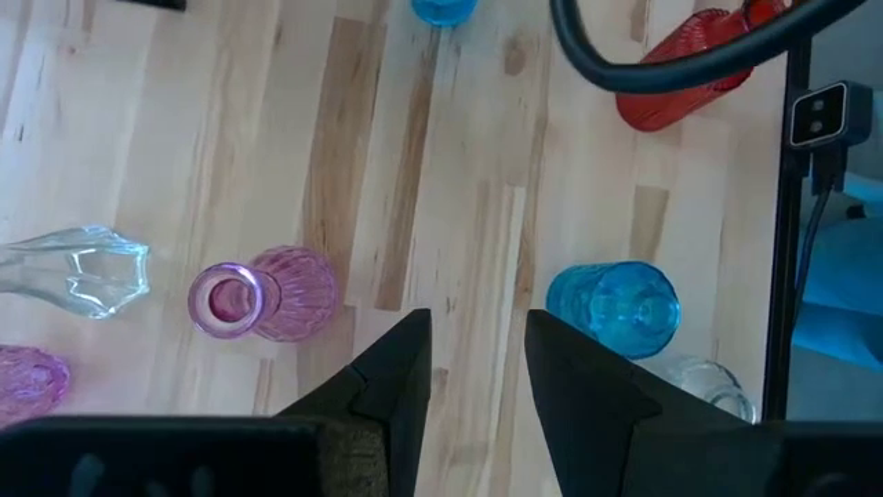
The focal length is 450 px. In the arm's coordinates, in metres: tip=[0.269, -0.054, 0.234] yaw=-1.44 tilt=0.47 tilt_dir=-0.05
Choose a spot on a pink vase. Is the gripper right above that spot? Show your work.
Pink vase: at (262, 293)
Spot straight below the gripper: (429, 312)
Error right in the image ≈ -0.084 m
Error up in the image ≈ 0.011 m
Image right, in the arm's axes = (cos(yaw), sin(yaw)) = (cos(-1.44), sin(-1.44)) = (0.130, -0.991)
Image up, in the arm's axes = (-sin(yaw), cos(yaw)) = (0.991, 0.130)
Move = error right · image right + error up · image up = -0.084 · (0.130, -0.991) + 0.011 · (0.991, 0.130) = (0.000, 0.085) m
New position = tip + move = (0.269, -0.054) + (0.000, 0.085) = (0.269, 0.031) m
Distance to move = √(0.000² + 0.085²) = 0.085 m
Lined up (within 0.02 m)? 0.085 ≥ 0.02, so no
